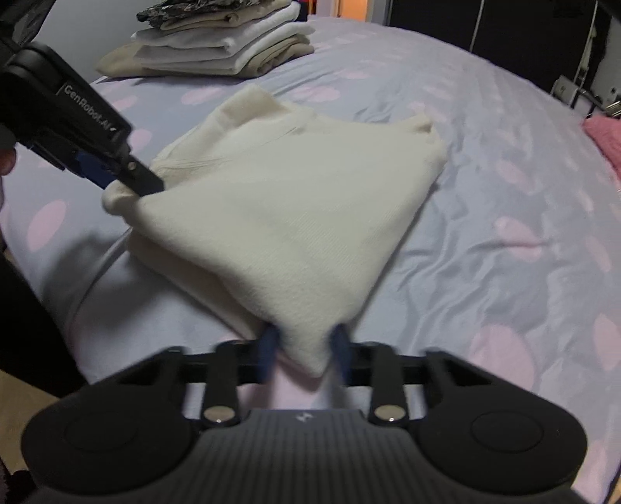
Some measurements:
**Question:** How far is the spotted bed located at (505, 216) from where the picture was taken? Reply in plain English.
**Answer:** About 10.5 inches.

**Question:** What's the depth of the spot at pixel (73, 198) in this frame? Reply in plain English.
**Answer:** Around 9.9 inches.

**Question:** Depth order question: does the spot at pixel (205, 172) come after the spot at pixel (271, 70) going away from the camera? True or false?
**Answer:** False

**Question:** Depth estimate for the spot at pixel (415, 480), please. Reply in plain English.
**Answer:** 1.4 inches.

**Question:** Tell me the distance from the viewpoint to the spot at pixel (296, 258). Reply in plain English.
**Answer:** It's about 5.5 inches away.

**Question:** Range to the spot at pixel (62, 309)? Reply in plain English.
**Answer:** Around 7.1 inches.

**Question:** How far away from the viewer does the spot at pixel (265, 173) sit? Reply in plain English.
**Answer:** Estimated at 8.0 inches.

